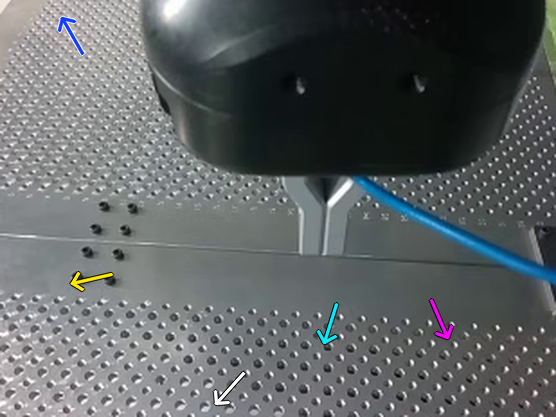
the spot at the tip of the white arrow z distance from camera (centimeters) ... 44.2
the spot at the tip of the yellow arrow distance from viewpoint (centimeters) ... 51.7
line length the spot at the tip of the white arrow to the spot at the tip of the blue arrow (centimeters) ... 63.9
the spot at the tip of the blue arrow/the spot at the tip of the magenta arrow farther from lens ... spot at the tip of the blue arrow
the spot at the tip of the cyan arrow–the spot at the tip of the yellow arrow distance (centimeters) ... 24.3
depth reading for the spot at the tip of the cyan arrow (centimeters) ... 47.8
